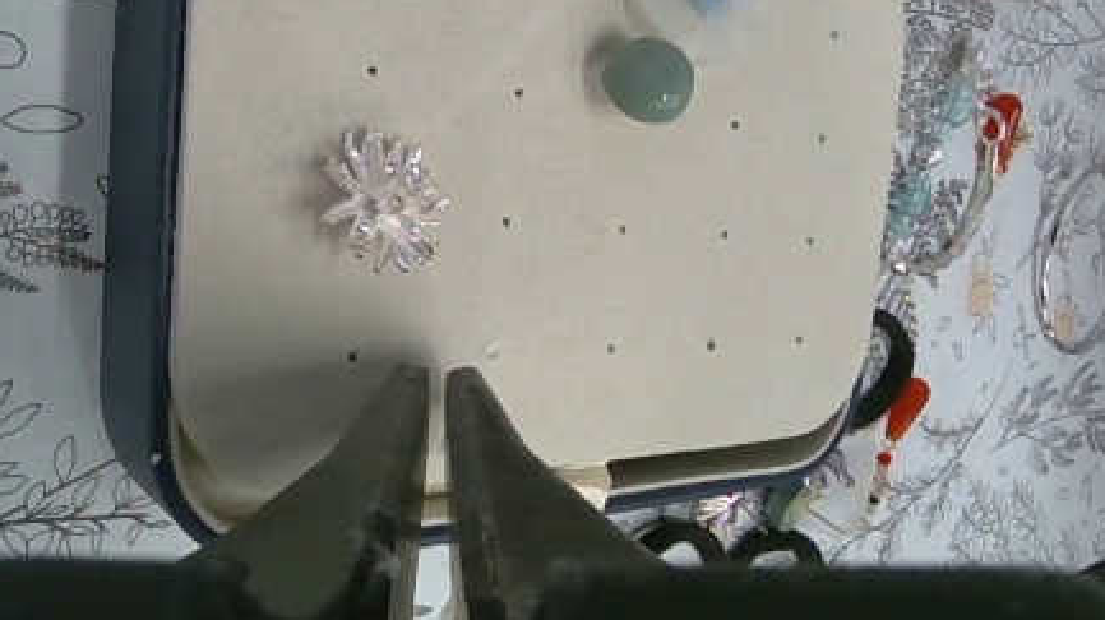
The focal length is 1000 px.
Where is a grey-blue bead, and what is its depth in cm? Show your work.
Pixel: (649, 77)
Edge pixels: (611, 61), (689, 100)
Span in the image = sqrt((689 - 611)^2 + (100 - 61)^2) = 87 px
True span ≈ 1.4 cm
Distance from the camera = focal length * true span / span in the image = 1000 * 1.4 / 87 = 16.1 cm
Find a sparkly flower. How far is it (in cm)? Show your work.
Pixel: (394, 202)
Edge pixels: (369, 254), (397, 142)
Span in the image = sqrt((397 - 369)^2 + (254 - 142)^2) = 115 px
True span ≈ 1.6 cm
Distance from the camera = focal length * true span / span in the image = 1000 * 1.6 / 115 = 13.9 cm
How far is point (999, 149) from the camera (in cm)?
29.0
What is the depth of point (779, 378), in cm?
19.7
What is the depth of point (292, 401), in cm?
13.7
